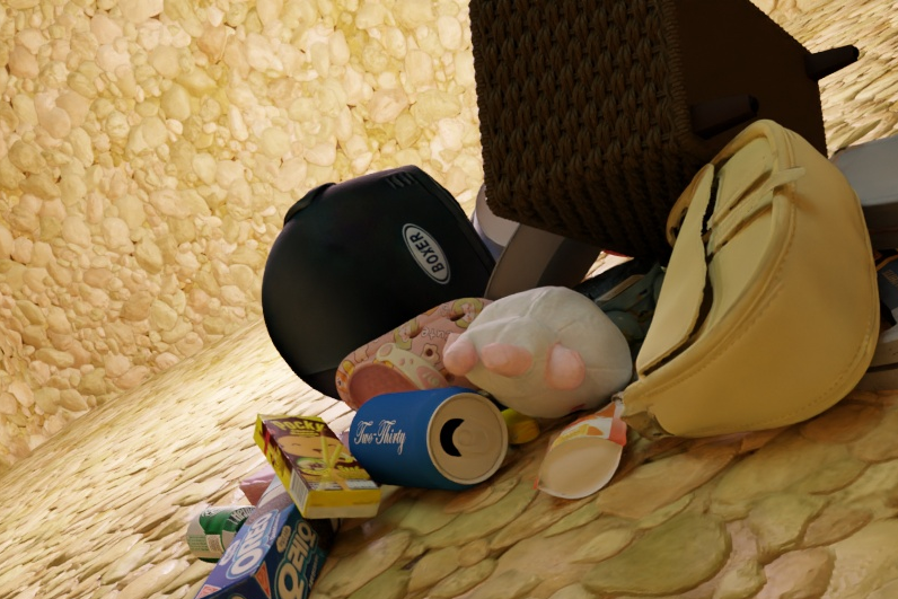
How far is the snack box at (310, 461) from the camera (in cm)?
84.7
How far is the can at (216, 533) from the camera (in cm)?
94.0
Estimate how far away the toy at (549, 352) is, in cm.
77.5
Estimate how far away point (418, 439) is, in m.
0.793
